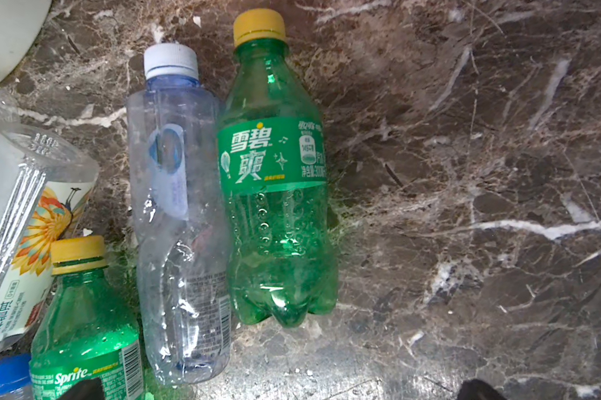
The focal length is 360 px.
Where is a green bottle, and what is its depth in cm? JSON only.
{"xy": [277, 197], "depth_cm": 17.8}
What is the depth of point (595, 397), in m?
0.201
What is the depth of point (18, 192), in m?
0.201
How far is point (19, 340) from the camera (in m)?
0.271
